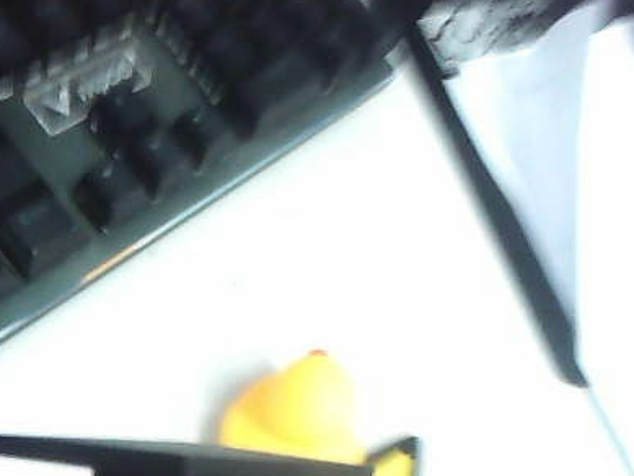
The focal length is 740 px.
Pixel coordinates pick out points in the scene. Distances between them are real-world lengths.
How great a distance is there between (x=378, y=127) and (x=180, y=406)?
0.476 ft

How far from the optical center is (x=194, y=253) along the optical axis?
26.2cm

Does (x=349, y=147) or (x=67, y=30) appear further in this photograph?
(x=349, y=147)

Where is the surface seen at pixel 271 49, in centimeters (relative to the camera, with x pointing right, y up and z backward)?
(-1.6, 6.4, -25.6)

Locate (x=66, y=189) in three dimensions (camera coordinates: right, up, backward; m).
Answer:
(-0.077, 0.015, -0.224)

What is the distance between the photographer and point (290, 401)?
21.4cm

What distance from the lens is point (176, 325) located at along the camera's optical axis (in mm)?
248

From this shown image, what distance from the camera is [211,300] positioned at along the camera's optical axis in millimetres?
256

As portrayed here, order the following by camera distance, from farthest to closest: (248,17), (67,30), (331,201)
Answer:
(331,201)
(248,17)
(67,30)

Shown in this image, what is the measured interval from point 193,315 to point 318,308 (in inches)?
1.83

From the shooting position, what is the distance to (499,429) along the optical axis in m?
0.272

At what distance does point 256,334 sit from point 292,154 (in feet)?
0.255

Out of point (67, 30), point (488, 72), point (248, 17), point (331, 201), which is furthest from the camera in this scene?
point (488, 72)

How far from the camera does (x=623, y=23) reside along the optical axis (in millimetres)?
388

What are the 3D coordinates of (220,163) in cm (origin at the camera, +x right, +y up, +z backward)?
(-3.2, 2.5, -24.5)

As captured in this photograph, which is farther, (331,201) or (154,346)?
(331,201)

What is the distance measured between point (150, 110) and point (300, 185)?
0.251ft

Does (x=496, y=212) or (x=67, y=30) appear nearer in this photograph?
(x=67, y=30)

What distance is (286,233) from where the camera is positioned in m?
0.278

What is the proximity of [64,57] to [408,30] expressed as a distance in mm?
166

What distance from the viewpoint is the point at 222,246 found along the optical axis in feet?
0.875

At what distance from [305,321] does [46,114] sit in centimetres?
11.2

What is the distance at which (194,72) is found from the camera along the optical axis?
0.252 m
